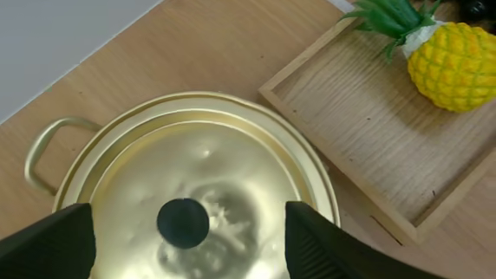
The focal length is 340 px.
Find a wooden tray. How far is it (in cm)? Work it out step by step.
Position in the image: (414, 154)
Edge pixels: (316, 41), (466, 190)
Size in pixels = √((466 - 316)² + (190 - 41)²) = 211 px
True size ≈ 15.7 cm
Depth = focal length · true size / size in pixels = 340 · 15.7 / 211 = 25.3 cm
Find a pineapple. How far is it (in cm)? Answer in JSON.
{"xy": [450, 55], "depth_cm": 22.8}
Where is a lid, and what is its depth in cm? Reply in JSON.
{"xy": [198, 274], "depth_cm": 18.6}
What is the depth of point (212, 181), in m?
0.203
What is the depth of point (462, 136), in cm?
26.2
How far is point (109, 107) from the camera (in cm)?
30.7
